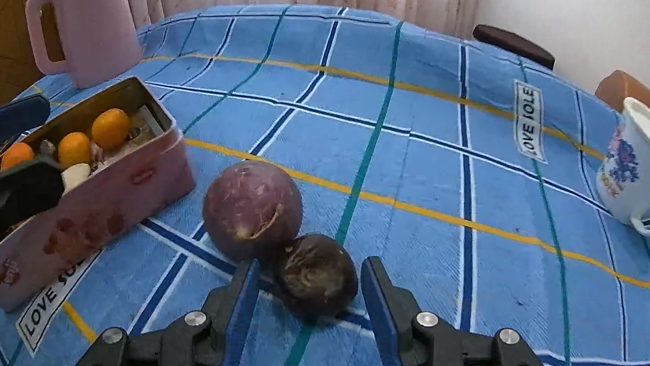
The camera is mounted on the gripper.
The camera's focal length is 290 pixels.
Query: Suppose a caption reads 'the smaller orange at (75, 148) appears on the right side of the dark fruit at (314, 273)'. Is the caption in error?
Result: Yes.
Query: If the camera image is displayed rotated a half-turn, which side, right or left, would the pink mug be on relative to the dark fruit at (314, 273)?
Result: Right.
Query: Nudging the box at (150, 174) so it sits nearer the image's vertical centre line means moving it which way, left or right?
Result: Right.
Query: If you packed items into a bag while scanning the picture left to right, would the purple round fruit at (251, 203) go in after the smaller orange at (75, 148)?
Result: Yes.
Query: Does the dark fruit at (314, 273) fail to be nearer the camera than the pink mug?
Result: No.
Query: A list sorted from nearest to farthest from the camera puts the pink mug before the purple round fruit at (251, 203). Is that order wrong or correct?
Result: Wrong.
